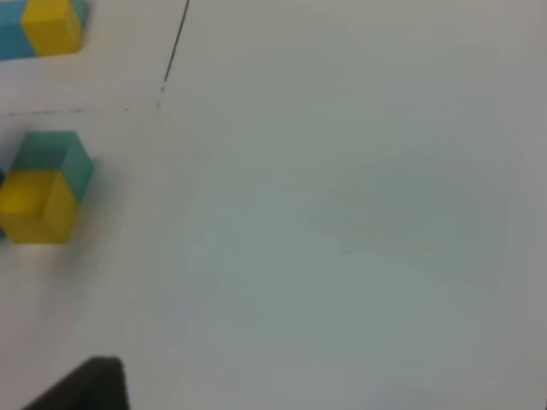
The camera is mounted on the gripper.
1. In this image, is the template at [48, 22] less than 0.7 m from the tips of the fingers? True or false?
true
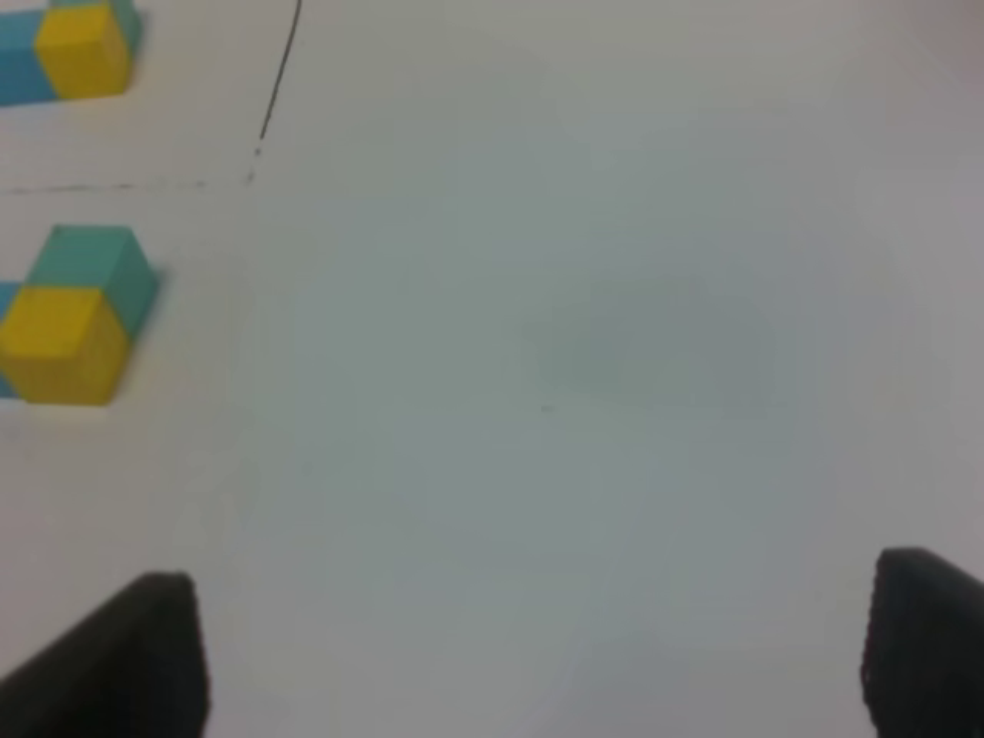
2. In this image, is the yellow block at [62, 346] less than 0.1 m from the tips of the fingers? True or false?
false
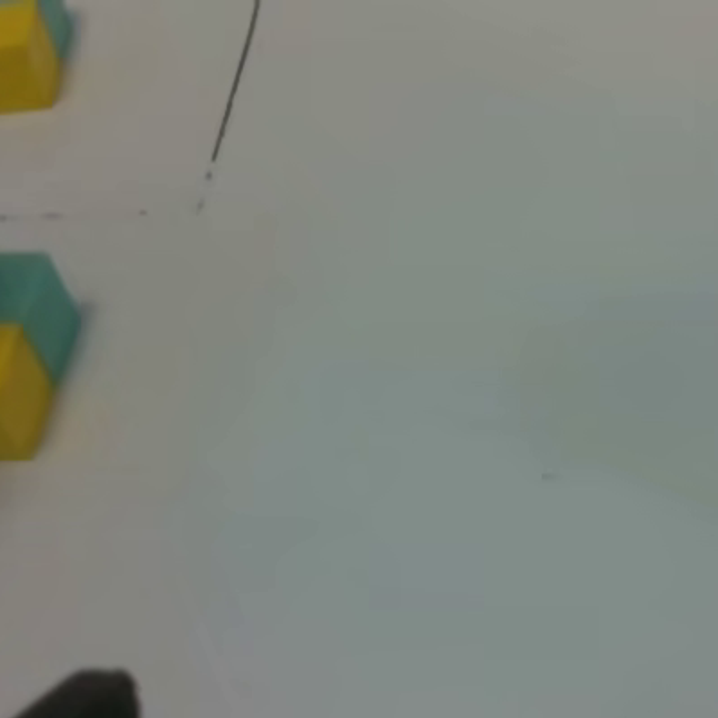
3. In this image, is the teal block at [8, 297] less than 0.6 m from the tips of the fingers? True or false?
true
